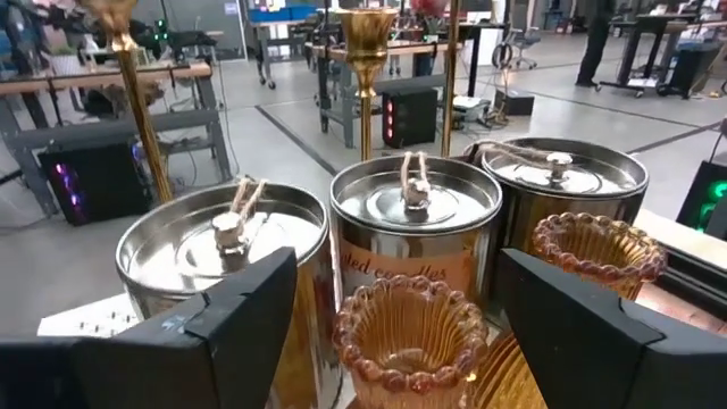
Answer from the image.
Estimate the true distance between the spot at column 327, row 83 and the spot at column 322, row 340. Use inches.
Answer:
134.4 in.
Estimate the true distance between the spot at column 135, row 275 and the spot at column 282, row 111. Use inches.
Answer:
178.3 in.
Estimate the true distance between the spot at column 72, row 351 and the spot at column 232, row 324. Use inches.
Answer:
1.3 in.
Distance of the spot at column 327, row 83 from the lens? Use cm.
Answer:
333.6 cm.
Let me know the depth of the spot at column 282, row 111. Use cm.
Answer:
439.6 cm.
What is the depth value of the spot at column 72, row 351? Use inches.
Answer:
1.4 in.
